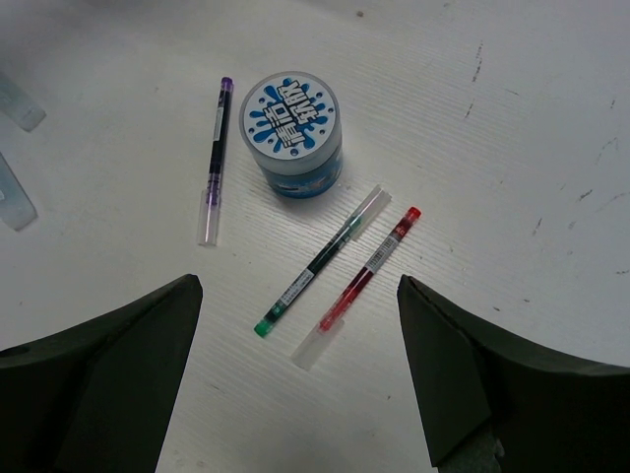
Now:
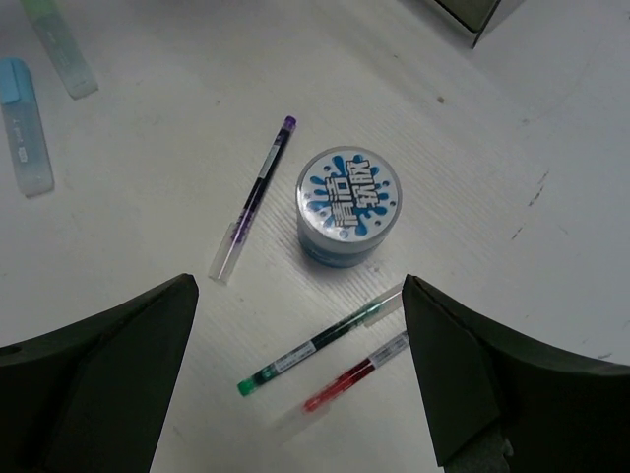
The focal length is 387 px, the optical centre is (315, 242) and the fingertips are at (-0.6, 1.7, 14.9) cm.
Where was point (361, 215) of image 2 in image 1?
[305, 130]
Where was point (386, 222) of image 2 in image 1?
[329, 128]
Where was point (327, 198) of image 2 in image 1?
[270, 126]
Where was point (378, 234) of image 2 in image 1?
[325, 141]
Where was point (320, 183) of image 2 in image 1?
[260, 115]
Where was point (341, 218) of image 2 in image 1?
[287, 139]
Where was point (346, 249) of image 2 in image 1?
[304, 167]
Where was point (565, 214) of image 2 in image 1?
[510, 77]
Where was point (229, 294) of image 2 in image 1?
[222, 253]
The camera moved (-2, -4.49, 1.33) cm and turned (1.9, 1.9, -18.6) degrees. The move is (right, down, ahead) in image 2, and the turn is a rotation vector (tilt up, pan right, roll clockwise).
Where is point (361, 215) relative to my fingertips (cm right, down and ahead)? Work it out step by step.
In image 1: (305, 130)
Lens distortion: small
With the camera's turn undone = (305, 130) rotated by (-1.9, -1.9, 18.6) degrees = (326, 144)
Parallax in y = 144 - 215 = -71 px
Pixels from centre = 144 - 242 = -98 px
Depth = (focal length * move down - pixels from centre * move ahead) / parallax = (387 * (-4.49) - (-98) * 1.33) / (-71) = (-1737.63 - (-130.34)) / (-71) = -1607.29 / (-71) = 22.6 cm
Right of the camera = (x - centre x) * depth / focal length = (361 - 315) * 22.6 / 387 = 2.7 cm
Down from the camera = (y - centre y) * depth / focal length = (215 - 242) * 22.6 / 387 = -1.6 cm
Offset = (right, down, depth) - fingertips = (2.7, -1.6, 22.6) - (-0.6, 1.7, 14.9) = (3.3, -3.3, 7.7) cm
Between the fingers? no
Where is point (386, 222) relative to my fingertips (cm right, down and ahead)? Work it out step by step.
In image 1: (329, 128)
Lens distortion: small
With the camera's turn undone = (329, 128) rotated by (-1.9, -1.9, 18.6) degrees = (349, 150)
Parallax in y = 150 - 222 = -72 px
Pixels from centre = 150 - 242 = -92 px
Depth = (focal length * move down - pixels from centre * move ahead) / parallax = (387 * (-4.49) - (-92) * 1.33) / (-72) = (-1737.63 - (-122.36)) / (-72) = -1615.27 / (-72) = 22.4 cm
Right of the camera = (x - centre x) * depth / focal length = (386 - 315) * 22.4 / 387 = 4.1 cm
Down from the camera = (y - centre y) * depth / focal length = (222 - 242) * 22.4 / 387 = -1.2 cm
Offset = (right, down, depth) - fingertips = (4.1, -1.2, 22.4) - (-0.6, 1.7, 14.9) = (4.7, -2.9, 7.5) cm
Between the fingers? no
